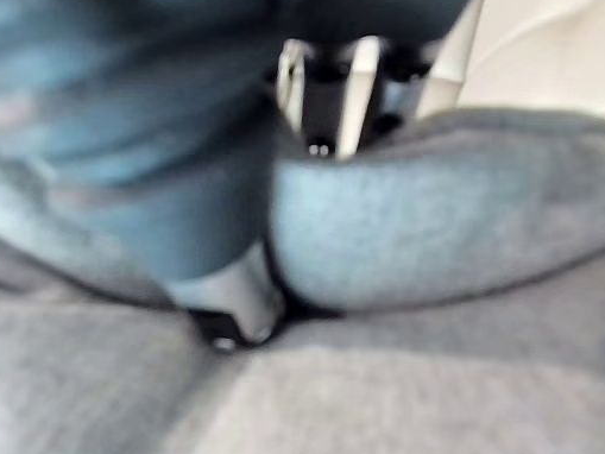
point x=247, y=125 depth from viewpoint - 6.3 centimetres
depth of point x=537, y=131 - 7.9 centimetres
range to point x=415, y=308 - 8.1 centimetres
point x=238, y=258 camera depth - 7.0 centimetres
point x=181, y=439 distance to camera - 6.5 centimetres
